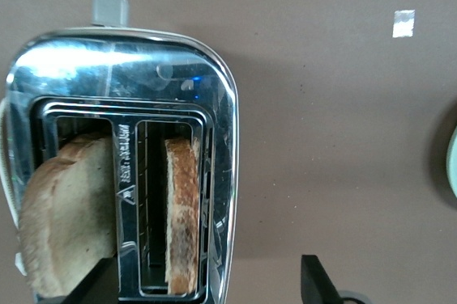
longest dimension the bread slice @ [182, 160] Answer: 10.0 cm.
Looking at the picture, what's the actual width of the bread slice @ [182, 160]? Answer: The bread slice @ [182, 160]: about 1.8 cm.
